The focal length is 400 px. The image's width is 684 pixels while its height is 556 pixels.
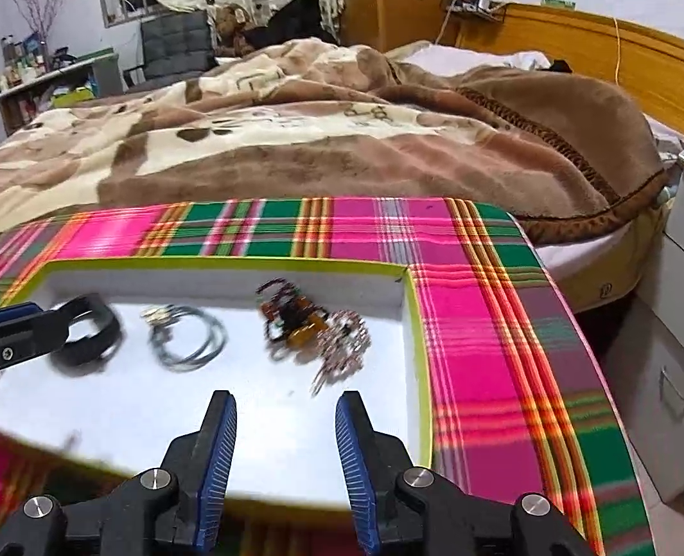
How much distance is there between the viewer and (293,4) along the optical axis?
2064mm

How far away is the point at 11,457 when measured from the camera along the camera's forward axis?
0.493 feet

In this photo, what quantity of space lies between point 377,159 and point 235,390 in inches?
19.99

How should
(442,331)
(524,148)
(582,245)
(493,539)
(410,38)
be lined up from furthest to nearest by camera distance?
1. (410,38)
2. (524,148)
3. (582,245)
4. (442,331)
5. (493,539)

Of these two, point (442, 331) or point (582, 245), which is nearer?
point (442, 331)

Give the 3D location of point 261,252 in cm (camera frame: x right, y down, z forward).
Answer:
(-6.4, -2.0, 31.4)

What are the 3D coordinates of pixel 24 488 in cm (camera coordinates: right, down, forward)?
(-16.7, 11.3, 13.8)

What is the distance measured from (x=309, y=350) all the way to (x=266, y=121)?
68.4cm

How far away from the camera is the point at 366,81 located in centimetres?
112.4

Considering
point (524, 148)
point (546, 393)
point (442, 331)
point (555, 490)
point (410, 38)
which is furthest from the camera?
point (410, 38)

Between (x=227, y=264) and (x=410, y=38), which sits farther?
(x=410, y=38)

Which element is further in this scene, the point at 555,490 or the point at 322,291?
the point at 322,291

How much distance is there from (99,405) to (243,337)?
0.325 feet

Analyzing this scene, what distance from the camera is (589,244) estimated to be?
0.542 metres

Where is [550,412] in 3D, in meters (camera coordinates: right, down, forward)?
(0.122, 0.073, 0.194)

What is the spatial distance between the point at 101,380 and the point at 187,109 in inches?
36.40

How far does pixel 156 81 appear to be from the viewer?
6.272ft

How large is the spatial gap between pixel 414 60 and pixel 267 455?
169.4 centimetres

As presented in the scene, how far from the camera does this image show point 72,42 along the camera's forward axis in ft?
5.941

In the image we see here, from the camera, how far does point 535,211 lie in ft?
1.803

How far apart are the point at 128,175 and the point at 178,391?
57.8 cm

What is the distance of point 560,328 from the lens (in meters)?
0.249

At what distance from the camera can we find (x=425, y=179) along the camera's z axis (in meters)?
0.550
